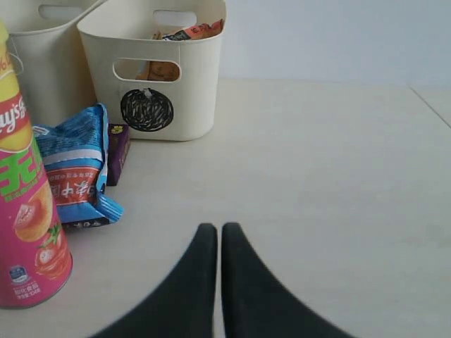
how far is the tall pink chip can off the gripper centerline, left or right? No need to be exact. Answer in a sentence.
The left/right displacement of the tall pink chip can relative to the tool tip is 13 cm left.
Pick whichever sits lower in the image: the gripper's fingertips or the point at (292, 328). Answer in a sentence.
The point at (292, 328) is lower in the image.
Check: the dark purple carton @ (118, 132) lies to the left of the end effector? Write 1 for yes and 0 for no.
1
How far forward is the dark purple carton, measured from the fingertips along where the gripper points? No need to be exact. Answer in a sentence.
The approach depth from the fingertips to the dark purple carton is about 32 cm.
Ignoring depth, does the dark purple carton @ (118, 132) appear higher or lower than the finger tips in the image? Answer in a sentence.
In the image, the dark purple carton @ (118, 132) appears higher than the finger tips.
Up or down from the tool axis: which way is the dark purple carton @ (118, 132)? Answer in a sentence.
To aim directly at the dark purple carton @ (118, 132), the end effector must shift, in its own frame, down.
